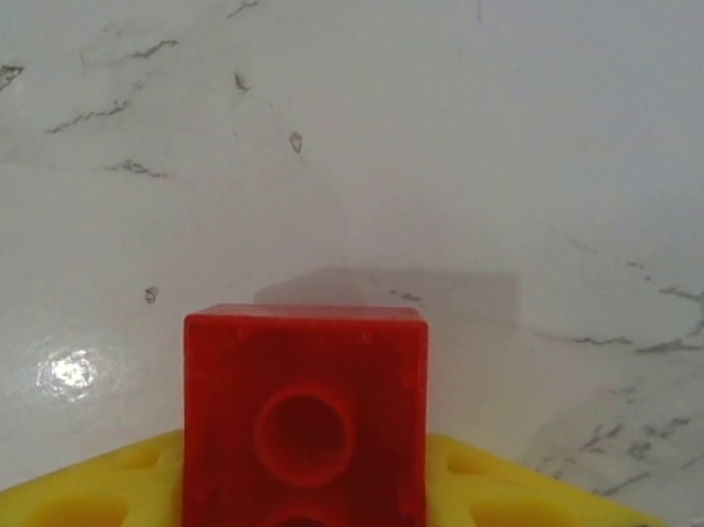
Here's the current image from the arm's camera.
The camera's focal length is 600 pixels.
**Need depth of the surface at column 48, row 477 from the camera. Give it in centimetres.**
7.2

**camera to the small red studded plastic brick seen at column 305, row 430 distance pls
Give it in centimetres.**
7.9

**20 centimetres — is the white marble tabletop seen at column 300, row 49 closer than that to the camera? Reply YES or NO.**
YES

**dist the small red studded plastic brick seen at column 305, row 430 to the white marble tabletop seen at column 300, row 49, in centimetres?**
6.2

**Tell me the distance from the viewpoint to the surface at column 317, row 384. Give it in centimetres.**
7.5

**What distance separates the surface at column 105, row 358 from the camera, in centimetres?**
10.4

